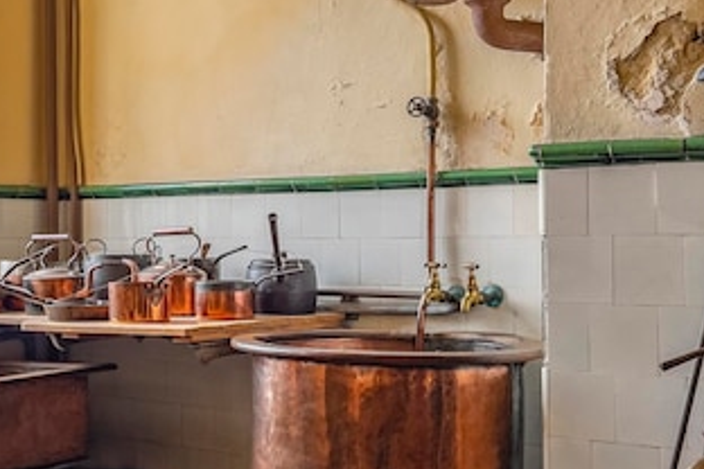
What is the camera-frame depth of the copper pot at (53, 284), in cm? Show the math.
Opposite edges: (27, 285), (83, 276)
Actual size across the view ≈ 19.3 cm
Size in the image = √((83 - 27)² + (285 - 276)²) = 57 px
Focal length ≈ 1050 px
Distance = focal length · actual size / size in the image = 1050 · 19.3 / 57 = 355.5 cm
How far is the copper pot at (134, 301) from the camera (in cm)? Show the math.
Opposite edges: (107, 301), (168, 301)
Actual size across the view ≈ 18.8 cm
Size in the image = 168 - 107 = 61 px
Distance = focal length · actual size / size in the image = 1050 · 18.8 / 61 = 323.6 cm
